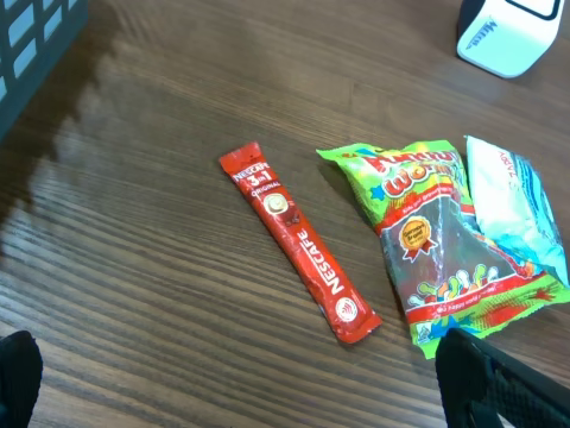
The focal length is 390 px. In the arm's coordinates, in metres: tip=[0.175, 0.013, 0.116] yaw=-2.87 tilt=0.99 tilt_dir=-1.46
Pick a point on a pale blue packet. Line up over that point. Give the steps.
Pale blue packet: pixel (513, 208)
Spot straight below the gripper: (175, 395)
Offset right in the image ≈ 0.247 m
Offset up in the image ≈ 0.137 m
Image right, in the arm's axes = (cos(yaw), sin(yaw)) = (cos(-2.87), sin(-2.87)) = (-0.963, -0.268)
Image up, in the arm's axes = (-sin(yaw), cos(yaw)) = (0.268, -0.963)
Move = offset right × image right + offset up × image up = 0.247 × (-0.963, -0.268) + 0.137 × (0.268, -0.963) = (-0.201, -0.198) m
Goal = tip + move = (0.175, 0.013) + (-0.201, -0.198) = (-0.026, -0.185) m
Length of the move = √((-0.201)² + (-0.198)²) = 0.282 m
Lined up already (within 0.02 m)? 0.282 ≥ 0.02, so no
